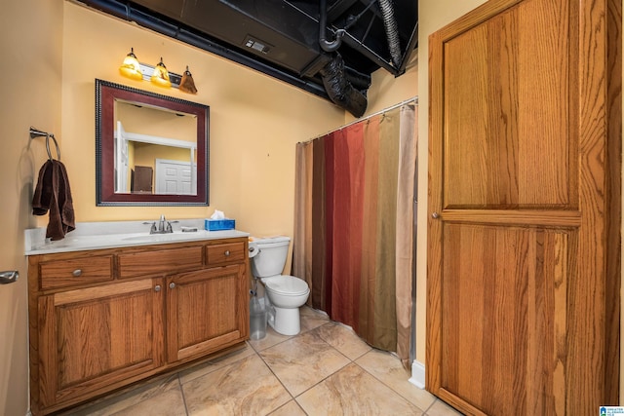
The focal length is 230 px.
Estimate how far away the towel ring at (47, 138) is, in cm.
114.4
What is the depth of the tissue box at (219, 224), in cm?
188.3
